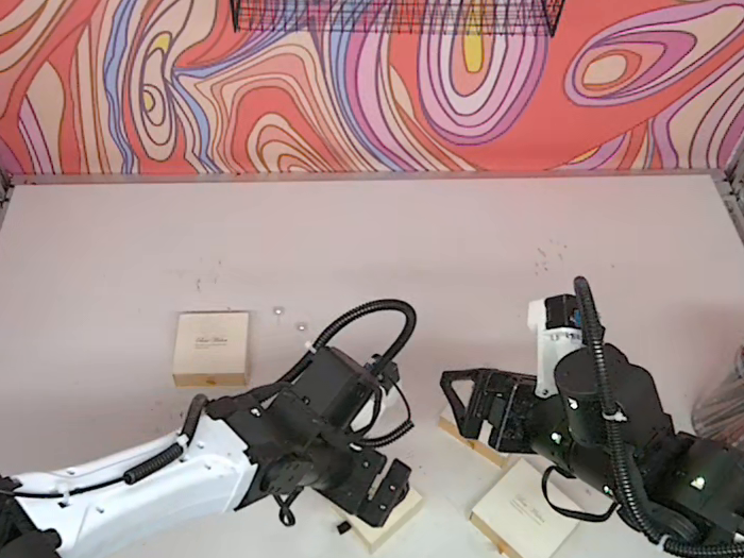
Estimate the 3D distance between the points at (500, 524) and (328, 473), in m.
0.245
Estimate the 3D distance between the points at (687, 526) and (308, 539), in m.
0.452
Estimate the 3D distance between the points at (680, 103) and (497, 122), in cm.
27.2
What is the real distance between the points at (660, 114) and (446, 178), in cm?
33.5
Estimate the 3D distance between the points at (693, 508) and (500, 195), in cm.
71.5
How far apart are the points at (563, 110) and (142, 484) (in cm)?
88.8
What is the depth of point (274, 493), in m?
0.624
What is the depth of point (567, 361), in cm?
61.1
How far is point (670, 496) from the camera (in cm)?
55.7
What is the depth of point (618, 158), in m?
1.250
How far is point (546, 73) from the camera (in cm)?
112.7
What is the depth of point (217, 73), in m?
1.115
